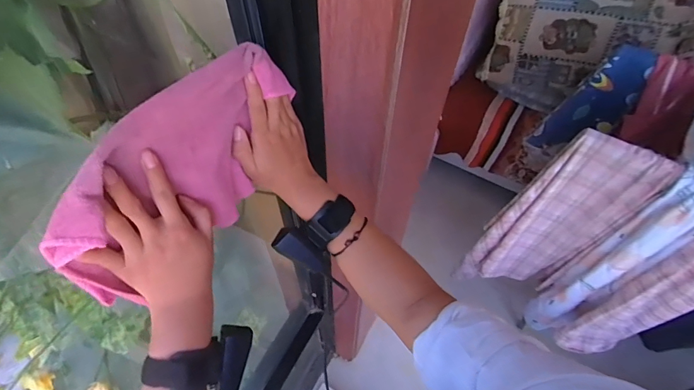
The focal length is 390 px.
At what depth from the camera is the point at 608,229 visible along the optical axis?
148.8 cm

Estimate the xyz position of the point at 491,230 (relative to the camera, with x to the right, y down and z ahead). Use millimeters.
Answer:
(680, 167, 1840)

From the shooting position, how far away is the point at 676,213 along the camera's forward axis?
121.7 cm

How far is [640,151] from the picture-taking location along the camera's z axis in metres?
1.34

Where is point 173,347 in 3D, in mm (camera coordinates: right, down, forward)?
(-153, 134, 345)

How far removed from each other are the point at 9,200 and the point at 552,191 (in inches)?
65.53

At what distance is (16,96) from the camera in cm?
34.8

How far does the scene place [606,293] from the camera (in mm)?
1549

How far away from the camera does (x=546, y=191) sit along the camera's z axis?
1.58 meters

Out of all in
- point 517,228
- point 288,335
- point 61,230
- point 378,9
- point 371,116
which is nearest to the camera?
point 61,230

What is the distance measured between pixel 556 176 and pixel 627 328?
2.323 feet

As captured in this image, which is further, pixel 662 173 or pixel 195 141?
pixel 662 173

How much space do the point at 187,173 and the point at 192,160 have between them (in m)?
0.01

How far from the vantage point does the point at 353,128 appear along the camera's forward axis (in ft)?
1.52

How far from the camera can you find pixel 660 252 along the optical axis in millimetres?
1305

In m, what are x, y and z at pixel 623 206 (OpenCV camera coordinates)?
(1.006, 0.042, 1.417)

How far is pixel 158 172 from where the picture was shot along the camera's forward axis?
0.32 meters

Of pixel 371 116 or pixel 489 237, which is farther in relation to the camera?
pixel 489 237

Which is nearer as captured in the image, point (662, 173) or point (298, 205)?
point (298, 205)

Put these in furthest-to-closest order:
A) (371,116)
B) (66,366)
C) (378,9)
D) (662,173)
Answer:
(662,173)
(66,366)
(371,116)
(378,9)

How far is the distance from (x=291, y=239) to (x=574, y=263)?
5.505 feet

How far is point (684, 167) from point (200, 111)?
1.52 m

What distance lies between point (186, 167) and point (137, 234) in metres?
0.07
